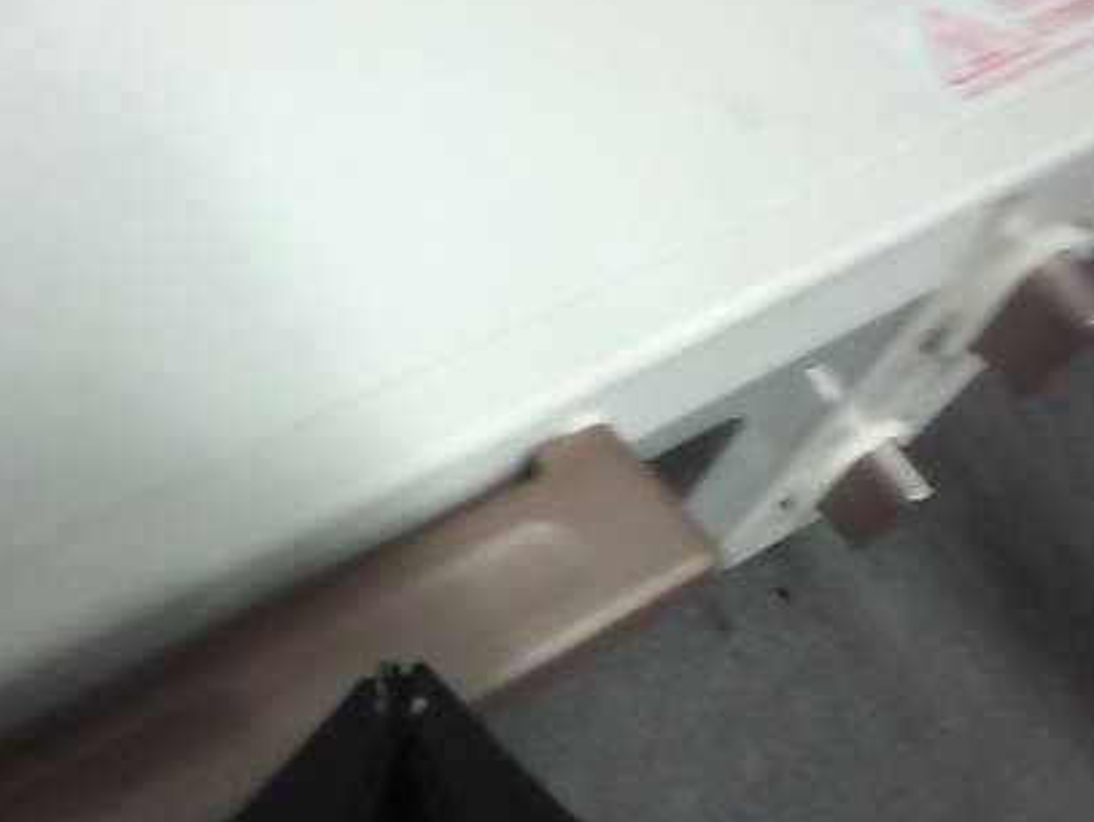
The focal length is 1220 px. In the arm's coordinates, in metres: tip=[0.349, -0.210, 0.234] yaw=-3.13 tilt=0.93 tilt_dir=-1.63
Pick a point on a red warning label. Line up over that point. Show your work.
Red warning label: pixel (1019, 22)
Spot straight below the gripper: (397, 797)
Error right in the image ~ 0.105 m
Error up in the image ~ 0.132 m
Image right, in the arm's axes = (cos(yaw), sin(yaw)) = (cos(-3.13), sin(-3.13)) = (-1.000, -0.012)
Image up, in the arm's axes = (-sin(yaw), cos(yaw)) = (0.012, -1.000)
Move = error right * image right + error up * image up = 0.105 * (-1.000, -0.012) + 0.132 * (0.012, -1.000) = (-0.103, -0.133) m
Goal = tip + move = (0.349, -0.210) + (-0.103, -0.133) = (0.246, -0.343) m
Distance to move = sqrt((-0.103)**2 + (-0.133)**2) = 0.168 m
Lined up to begin with (within 0.02 m)? 0.168 >= 0.02, so no
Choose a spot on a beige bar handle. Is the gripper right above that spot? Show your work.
Beige bar handle: pixel (324, 675)
Spot straight below the gripper: (397, 797)
Error right in the image ~ -0.008 m
Error up in the image ~ 0.019 m
Image right, in the arm's axes = (cos(yaw), sin(yaw)) = (cos(-3.13), sin(-3.13)) = (-1.000, -0.012)
Image up, in the arm's axes = (-sin(yaw), cos(yaw)) = (0.012, -1.000)
Move = error right * image right + error up * image up = -0.008 * (-1.000, -0.012) + 0.019 * (0.012, -1.000) = (0.008, -0.019) m
Goal = tip + move = (0.349, -0.210) + (0.008, -0.019) = (0.357, -0.229) m
Distance to move = sqrt(0.008**2 + (-0.019)**2) = 0.021 m
Lined up (within 0.02 m)? 0.021 >= 0.02, so no
